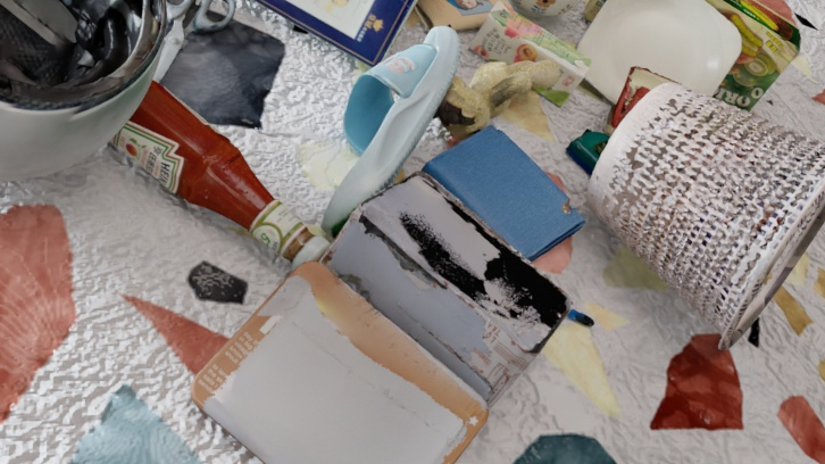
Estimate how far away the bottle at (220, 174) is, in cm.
82.3
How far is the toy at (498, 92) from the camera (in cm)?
104.6
